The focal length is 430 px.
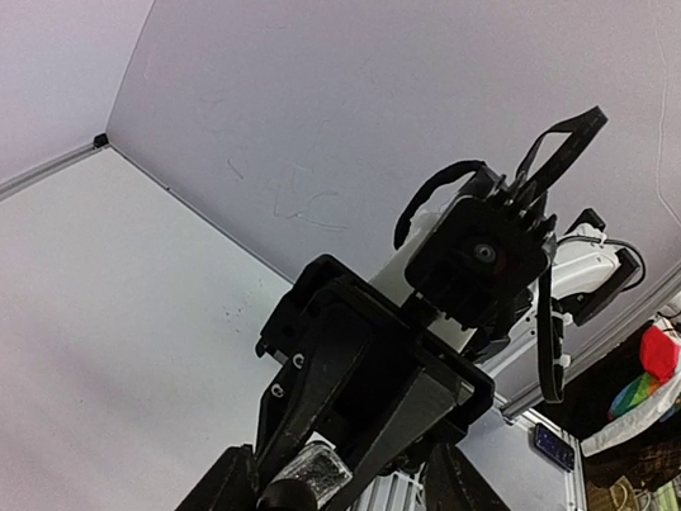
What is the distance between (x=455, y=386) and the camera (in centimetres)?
16.0

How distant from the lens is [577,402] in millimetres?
1437

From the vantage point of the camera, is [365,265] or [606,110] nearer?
[606,110]

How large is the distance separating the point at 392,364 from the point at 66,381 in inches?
18.32

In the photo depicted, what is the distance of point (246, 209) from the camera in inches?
31.28

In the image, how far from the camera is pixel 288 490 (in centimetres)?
8.3

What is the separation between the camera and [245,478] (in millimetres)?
82

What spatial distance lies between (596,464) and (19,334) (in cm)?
182.3

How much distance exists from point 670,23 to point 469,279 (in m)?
0.648

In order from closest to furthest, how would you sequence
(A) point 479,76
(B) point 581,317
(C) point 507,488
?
1. (B) point 581,317
2. (A) point 479,76
3. (C) point 507,488

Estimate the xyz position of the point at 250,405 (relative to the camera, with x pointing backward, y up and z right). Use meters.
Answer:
(-0.577, -0.211, -0.127)

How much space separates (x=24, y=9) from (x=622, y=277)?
2.653 feet

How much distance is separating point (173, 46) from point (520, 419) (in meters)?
1.056

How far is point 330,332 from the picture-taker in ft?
0.523

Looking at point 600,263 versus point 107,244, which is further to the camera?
point 107,244

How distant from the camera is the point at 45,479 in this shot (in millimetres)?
348

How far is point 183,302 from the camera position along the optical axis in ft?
2.085

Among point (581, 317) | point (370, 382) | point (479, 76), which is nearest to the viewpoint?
point (370, 382)

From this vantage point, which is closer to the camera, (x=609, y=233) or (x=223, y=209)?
(x=609, y=233)

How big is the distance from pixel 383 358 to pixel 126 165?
77.5 cm

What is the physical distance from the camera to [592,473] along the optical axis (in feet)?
4.513

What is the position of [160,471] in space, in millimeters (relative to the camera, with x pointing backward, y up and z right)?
(-438, -255, -213)

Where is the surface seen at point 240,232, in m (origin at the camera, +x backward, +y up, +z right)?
(-0.822, 0.044, -0.194)
